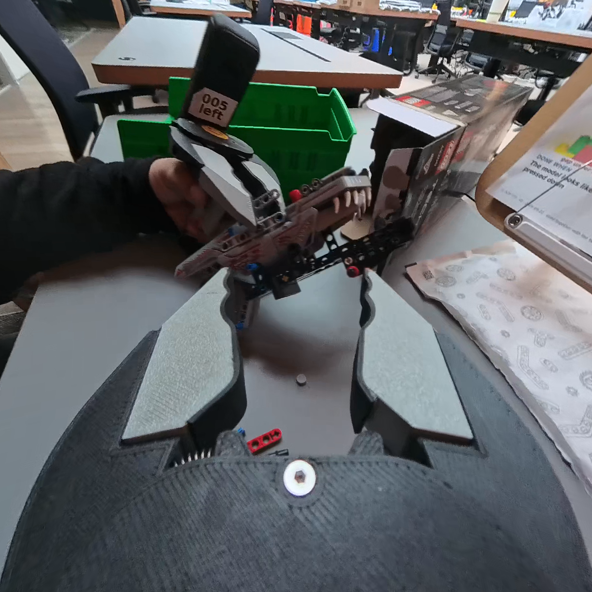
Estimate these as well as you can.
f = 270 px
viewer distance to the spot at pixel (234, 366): 78 millimetres.
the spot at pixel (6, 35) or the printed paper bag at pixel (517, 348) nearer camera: The printed paper bag at pixel (517, 348).
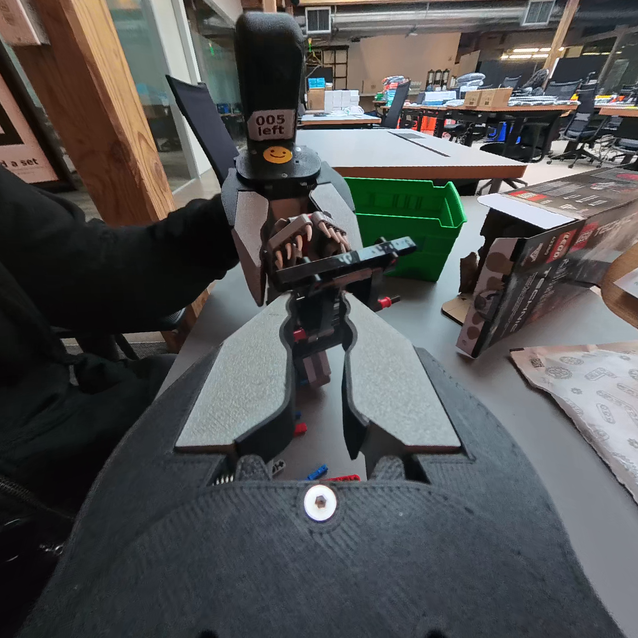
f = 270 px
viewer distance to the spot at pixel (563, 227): 238 millimetres.
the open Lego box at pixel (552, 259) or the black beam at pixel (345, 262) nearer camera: The black beam.
